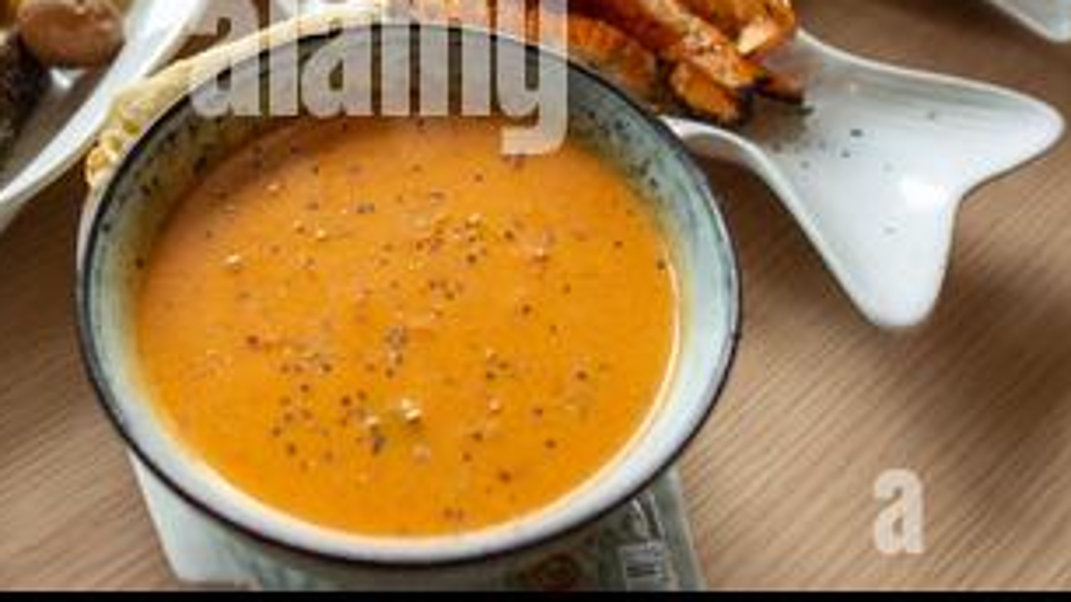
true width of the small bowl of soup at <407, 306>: 5.1 in
